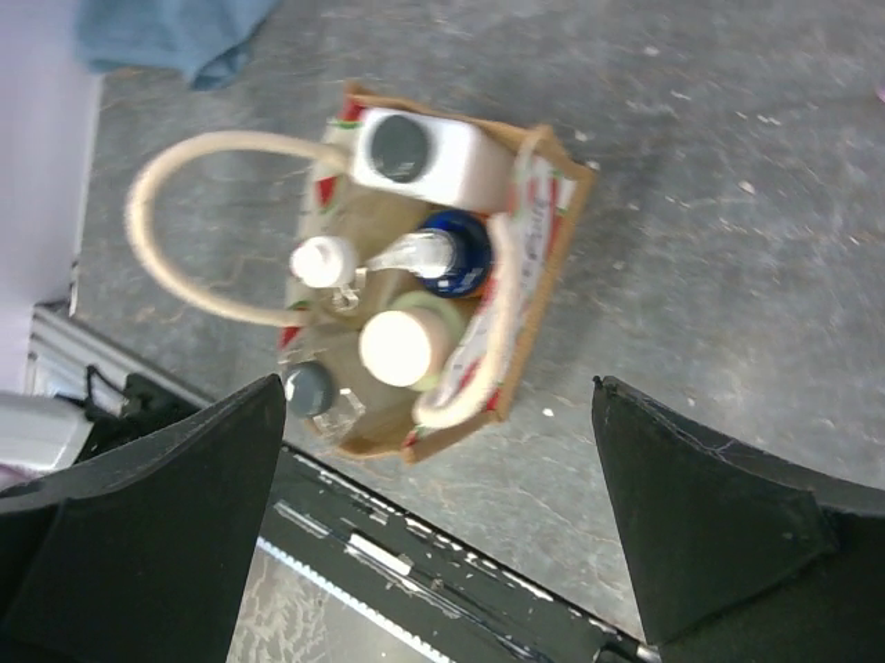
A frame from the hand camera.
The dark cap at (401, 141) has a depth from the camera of twenty-nine centimetres.
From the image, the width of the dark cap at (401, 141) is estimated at three centimetres.
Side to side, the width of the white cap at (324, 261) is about four centimetres.
